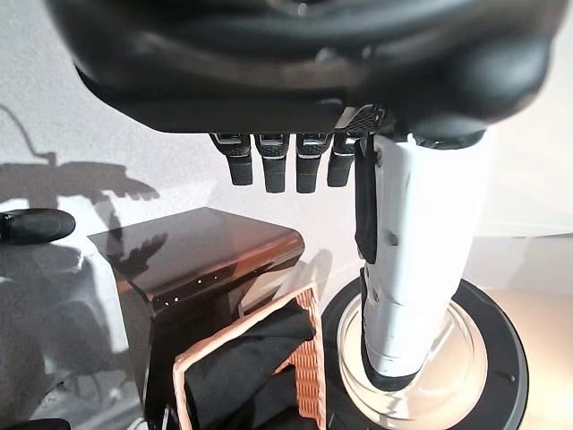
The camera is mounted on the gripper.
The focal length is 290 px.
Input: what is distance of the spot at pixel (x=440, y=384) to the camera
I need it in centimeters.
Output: It's roughly 48.4 centimeters from the lens.
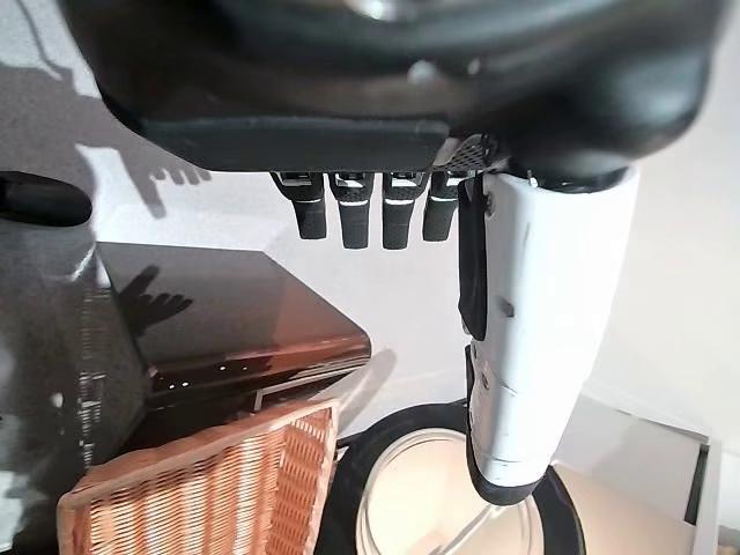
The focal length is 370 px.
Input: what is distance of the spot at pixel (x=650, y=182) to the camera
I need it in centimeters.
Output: It's roughly 134.6 centimeters from the lens.
